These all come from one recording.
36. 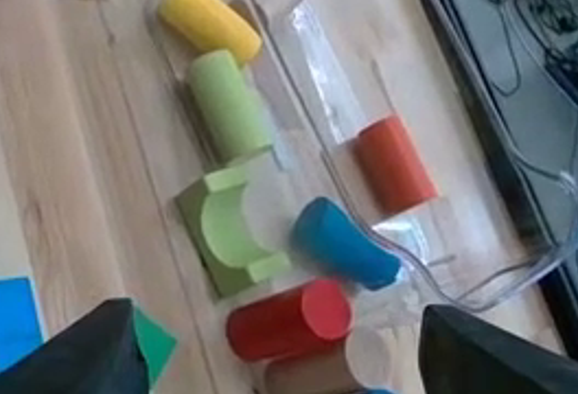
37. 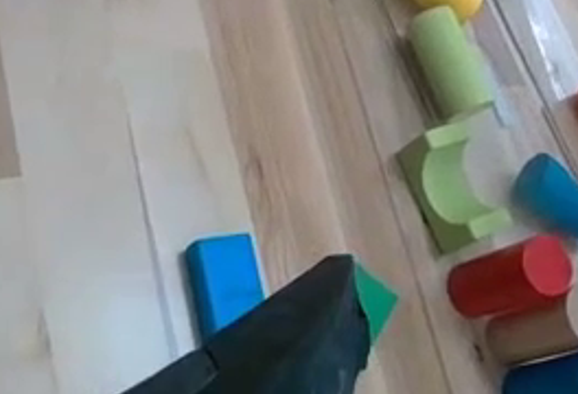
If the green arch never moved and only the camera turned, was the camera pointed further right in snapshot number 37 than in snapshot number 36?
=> No
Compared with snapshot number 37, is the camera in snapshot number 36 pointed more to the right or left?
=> Right
